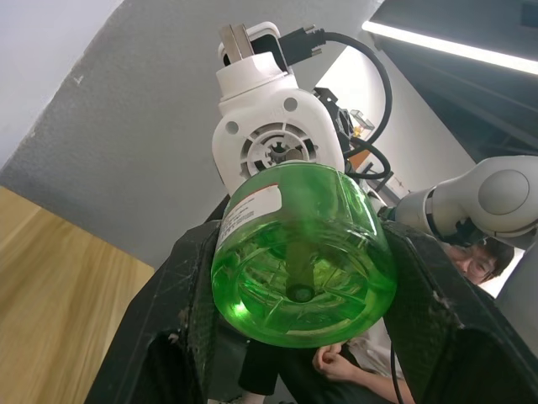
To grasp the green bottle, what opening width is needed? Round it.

4 centimetres

